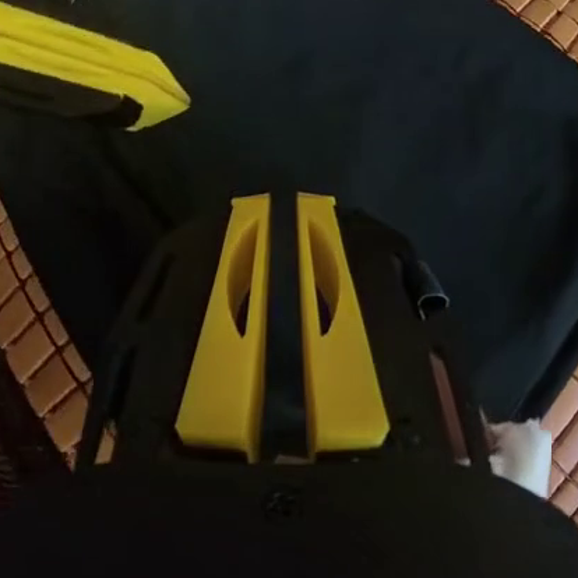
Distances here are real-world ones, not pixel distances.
(1) Between the spot at (511,151) and the spot at (264,76), what's the distance? A rough figure will do. Reply in plain English.
Solution: The distance is about 18cm.
(2) Estimate the distance between the camera and the spot at (393,473). A rough figure will do. Reply in plain English.
Solution: The camera is 5cm from the spot at (393,473).
(3) What's the straight distance from the spot at (270,144) over to the spot at (328,32)? A rough figure will do. Reply in plain English.
Solution: 10cm
(4) is the spot at (380,408) further away than 10cm from cam
Answer yes or no.
Solution: No.
